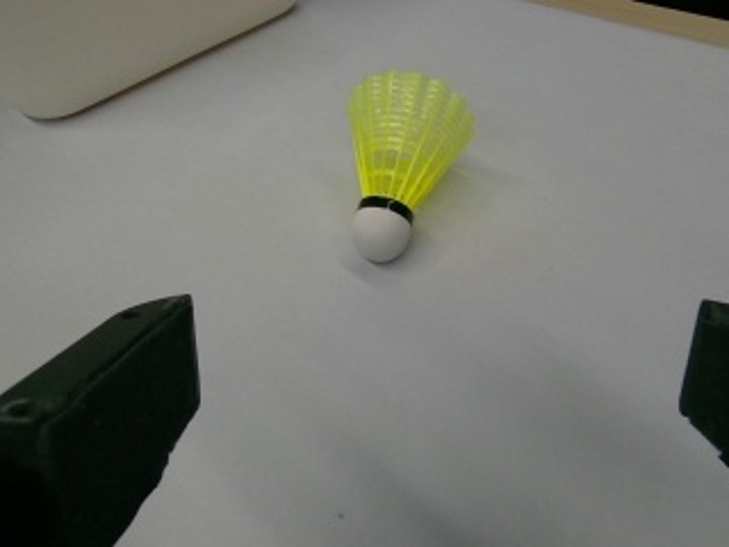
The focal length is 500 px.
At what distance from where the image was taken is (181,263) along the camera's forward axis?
24.5 cm

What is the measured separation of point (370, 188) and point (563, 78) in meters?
0.179

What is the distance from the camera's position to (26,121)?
1.159 ft

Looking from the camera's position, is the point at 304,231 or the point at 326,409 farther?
the point at 304,231

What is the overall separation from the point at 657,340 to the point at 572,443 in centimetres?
5.6

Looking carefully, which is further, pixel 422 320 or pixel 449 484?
pixel 422 320

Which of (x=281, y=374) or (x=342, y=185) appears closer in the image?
(x=281, y=374)

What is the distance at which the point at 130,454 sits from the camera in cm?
6.4

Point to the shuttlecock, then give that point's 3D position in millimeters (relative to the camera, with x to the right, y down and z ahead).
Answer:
[402, 160], at (17, -51, 223)

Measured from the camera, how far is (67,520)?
0.177 feet

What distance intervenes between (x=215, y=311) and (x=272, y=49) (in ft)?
0.814

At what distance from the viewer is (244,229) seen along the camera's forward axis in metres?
0.255

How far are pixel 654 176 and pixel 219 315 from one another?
0.223m

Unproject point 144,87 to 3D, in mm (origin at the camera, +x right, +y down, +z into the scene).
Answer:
(-159, -135, 365)

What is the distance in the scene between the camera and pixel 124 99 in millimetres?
359

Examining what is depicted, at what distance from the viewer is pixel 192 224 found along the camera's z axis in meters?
0.263

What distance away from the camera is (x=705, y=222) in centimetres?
21.9

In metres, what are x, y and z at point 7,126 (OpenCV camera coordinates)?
(-0.245, -0.101, 0.351)
